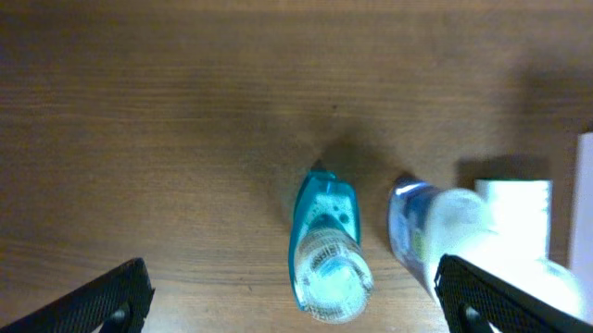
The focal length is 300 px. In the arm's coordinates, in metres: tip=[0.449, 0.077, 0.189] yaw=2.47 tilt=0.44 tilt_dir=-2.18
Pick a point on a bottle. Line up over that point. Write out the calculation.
Bottle: pixel (328, 268)
Going straight down, the gripper lands at: (302, 199)
Error right in the image: about 0.016 m
Error up in the image: about -0.024 m
Image right, in the arm's axes = (cos(yaw), sin(yaw)) = (cos(2.47), sin(2.47)) = (-0.783, 0.622)
Image up, in the arm's axes = (-sin(yaw), cos(yaw)) = (-0.622, -0.783)
Move = error right * image right + error up * image up = 0.016 * (-0.783, 0.622) + (-0.024) * (-0.622, -0.783) = (0.002, 0.029) m
New position = tip + move = (0.449, 0.077) + (0.002, 0.029) = (0.451, 0.106) m
Length of the move = sqrt(0.002^2 + 0.029^2) = 0.029 m
Already lined up (within 0.02 m)? 0.029 >= 0.02, so no
